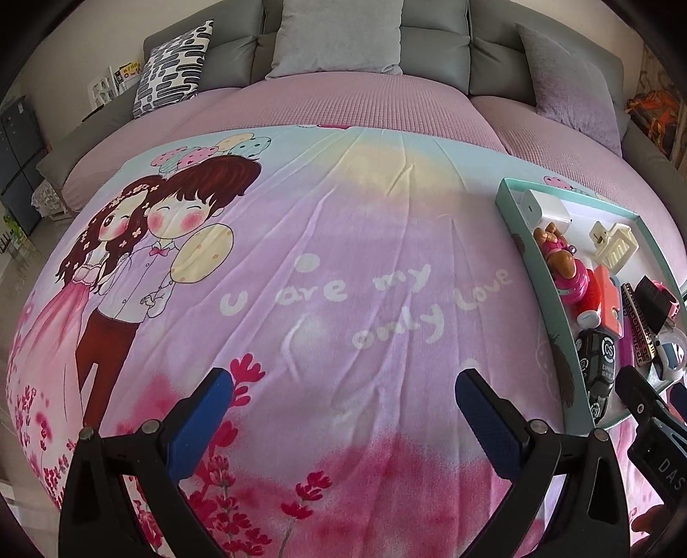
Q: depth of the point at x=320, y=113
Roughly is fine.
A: Looks like 37 cm.
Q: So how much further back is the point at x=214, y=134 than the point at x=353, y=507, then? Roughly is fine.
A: It's 24 cm farther away.
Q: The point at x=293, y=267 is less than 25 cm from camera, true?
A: Yes.
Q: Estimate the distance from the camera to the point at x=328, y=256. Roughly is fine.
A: It's roughly 19 cm from the lens.
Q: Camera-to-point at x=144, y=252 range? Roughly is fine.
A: Its depth is about 21 cm.
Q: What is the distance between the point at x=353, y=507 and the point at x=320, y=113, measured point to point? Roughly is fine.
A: Estimated: 50 cm.
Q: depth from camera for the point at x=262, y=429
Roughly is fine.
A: Its depth is about 13 cm.
